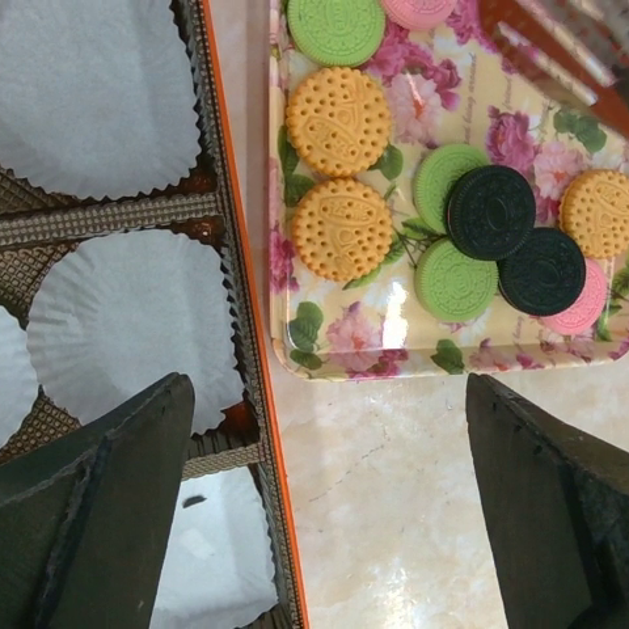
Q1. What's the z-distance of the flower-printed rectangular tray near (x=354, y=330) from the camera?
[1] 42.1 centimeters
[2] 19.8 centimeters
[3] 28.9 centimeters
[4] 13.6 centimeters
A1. [3]

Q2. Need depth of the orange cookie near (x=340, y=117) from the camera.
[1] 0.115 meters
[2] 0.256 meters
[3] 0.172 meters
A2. [2]

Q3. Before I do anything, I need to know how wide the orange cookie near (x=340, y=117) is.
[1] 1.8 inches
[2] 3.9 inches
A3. [1]

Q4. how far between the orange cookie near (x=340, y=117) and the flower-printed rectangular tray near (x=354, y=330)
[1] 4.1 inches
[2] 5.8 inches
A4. [1]

